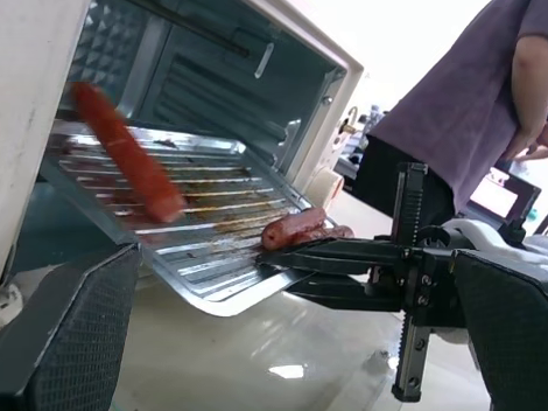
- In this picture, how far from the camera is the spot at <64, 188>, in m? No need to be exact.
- 0.19 metres
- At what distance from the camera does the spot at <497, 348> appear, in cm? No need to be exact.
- 8 centimetres
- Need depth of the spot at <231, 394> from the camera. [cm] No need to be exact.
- 23 centimetres
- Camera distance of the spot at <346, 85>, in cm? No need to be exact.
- 41 centimetres
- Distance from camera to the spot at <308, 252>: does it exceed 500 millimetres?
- No
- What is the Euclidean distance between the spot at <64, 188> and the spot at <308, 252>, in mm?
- 118 millimetres
